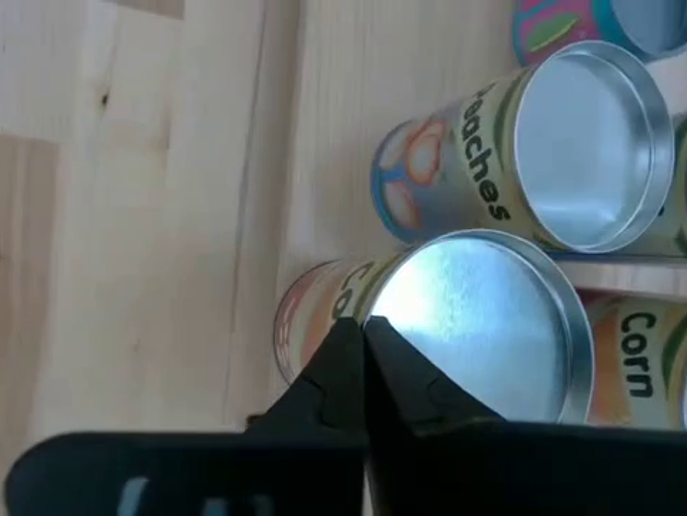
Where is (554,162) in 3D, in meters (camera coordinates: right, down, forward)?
(0.067, -0.030, 0.154)

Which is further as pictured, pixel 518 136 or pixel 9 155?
pixel 9 155

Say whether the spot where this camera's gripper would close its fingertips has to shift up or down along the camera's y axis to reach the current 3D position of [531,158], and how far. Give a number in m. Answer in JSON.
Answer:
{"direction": "up", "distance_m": 0.051}

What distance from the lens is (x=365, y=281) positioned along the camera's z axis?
13.6cm

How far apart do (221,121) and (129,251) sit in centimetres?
8.5

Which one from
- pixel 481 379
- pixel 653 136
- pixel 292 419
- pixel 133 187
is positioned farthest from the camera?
pixel 133 187

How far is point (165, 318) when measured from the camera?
0.790 ft

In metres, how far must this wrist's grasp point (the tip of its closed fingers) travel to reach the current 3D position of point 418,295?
0.027

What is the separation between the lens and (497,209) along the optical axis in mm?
165

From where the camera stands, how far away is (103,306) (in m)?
0.229

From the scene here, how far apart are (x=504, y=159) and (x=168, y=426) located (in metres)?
0.211

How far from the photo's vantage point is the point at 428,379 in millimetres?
76

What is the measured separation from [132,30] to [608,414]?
0.289 m

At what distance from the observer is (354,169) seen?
0.232m

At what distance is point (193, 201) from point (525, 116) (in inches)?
6.58

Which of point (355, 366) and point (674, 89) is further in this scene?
point (674, 89)

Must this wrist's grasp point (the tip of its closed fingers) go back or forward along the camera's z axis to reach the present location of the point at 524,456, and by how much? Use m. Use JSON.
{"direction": "back", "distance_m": 0.071}

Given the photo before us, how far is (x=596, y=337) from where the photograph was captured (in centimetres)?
21.3

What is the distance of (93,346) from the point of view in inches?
8.96

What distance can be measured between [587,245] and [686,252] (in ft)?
0.181

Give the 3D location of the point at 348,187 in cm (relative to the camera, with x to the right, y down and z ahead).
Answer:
(0.2, -3.5, 23.1)

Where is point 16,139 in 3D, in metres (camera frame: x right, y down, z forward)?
(-0.158, -0.057, 0.211)

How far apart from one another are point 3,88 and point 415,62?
0.203 metres

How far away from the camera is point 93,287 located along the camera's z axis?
227mm

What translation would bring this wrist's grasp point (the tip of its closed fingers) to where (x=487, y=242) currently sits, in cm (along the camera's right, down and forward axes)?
(3.9, -2.4, 2.6)

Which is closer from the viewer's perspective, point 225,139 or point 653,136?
point 653,136

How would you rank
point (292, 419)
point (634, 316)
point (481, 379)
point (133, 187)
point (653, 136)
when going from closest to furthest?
1. point (292, 419)
2. point (481, 379)
3. point (653, 136)
4. point (634, 316)
5. point (133, 187)
